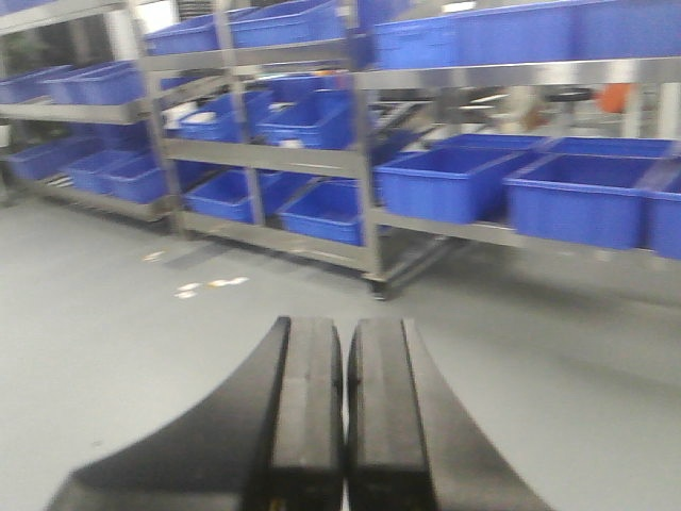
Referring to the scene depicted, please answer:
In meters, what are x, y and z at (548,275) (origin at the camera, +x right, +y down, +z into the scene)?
(0.909, 0.173, 2.160)

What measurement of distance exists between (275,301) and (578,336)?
116.5cm

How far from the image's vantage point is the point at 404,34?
5.700 ft

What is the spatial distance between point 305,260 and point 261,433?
8.450ft

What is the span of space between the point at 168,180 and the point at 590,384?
2328 millimetres

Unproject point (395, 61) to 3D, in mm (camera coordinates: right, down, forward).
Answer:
(238, -585, 1804)

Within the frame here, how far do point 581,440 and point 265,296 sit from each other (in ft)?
4.53

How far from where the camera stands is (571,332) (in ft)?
5.71

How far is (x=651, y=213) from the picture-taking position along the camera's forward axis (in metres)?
1.40

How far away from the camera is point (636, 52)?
1.39 meters

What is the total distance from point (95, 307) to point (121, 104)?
116.7 centimetres

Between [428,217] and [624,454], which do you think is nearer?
[624,454]

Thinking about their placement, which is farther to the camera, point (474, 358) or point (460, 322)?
point (460, 322)

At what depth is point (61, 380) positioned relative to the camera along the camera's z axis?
73.73 inches

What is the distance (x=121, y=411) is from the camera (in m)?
1.61

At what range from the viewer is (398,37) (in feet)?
5.75

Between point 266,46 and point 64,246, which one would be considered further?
point 64,246

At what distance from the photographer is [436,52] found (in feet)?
5.67

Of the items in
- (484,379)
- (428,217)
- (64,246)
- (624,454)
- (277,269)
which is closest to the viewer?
(624,454)

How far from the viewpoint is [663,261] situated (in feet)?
4.62

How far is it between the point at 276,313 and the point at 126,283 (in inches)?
37.04

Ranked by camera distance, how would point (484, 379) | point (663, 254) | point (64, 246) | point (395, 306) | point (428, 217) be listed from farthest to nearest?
point (64, 246) → point (395, 306) → point (428, 217) → point (484, 379) → point (663, 254)

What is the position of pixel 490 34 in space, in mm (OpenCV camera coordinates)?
(498, -600, 1604)
